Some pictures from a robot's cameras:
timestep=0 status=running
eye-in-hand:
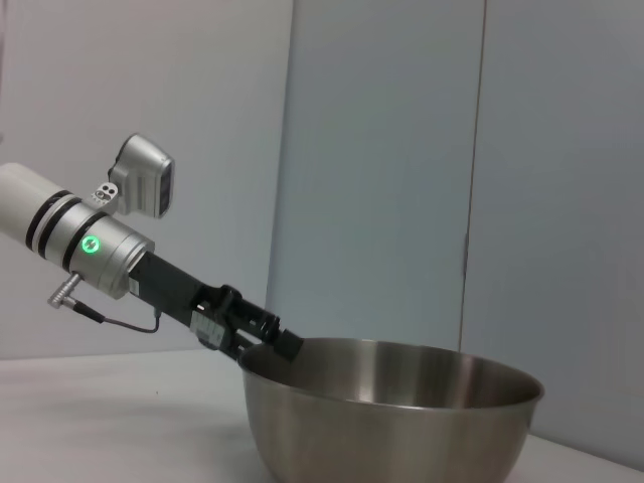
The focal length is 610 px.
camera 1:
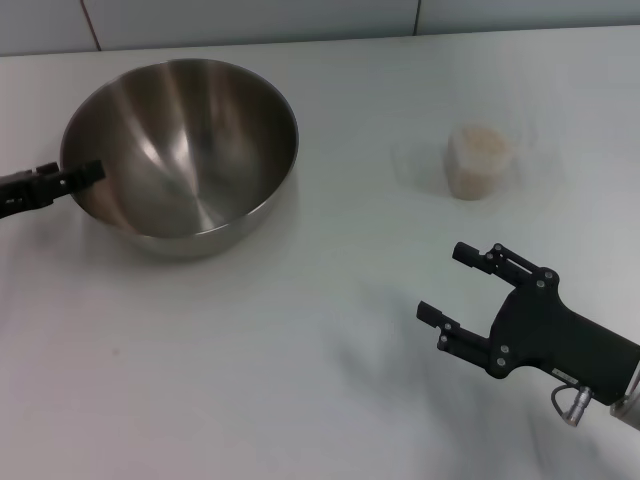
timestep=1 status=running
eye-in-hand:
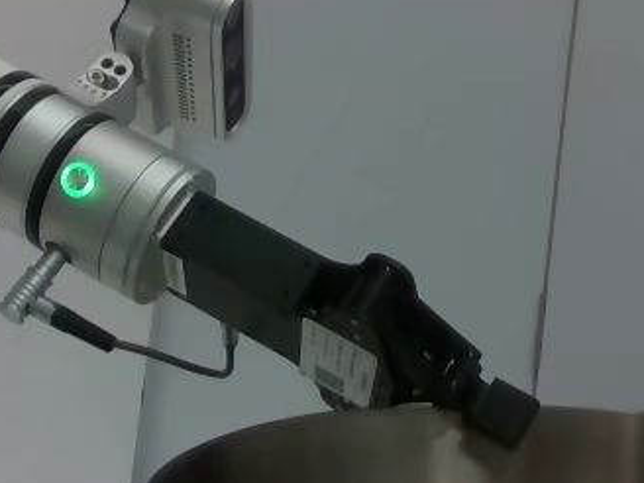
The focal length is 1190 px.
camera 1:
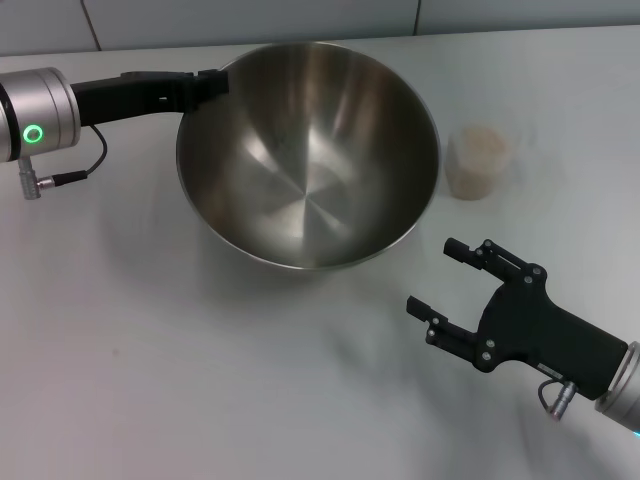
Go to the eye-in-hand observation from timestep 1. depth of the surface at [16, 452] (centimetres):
88
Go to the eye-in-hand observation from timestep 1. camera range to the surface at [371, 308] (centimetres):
42
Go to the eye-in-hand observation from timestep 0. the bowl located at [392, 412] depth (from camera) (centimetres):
34
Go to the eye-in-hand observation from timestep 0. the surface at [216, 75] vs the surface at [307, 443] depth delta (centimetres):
53
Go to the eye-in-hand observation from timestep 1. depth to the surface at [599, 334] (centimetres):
65
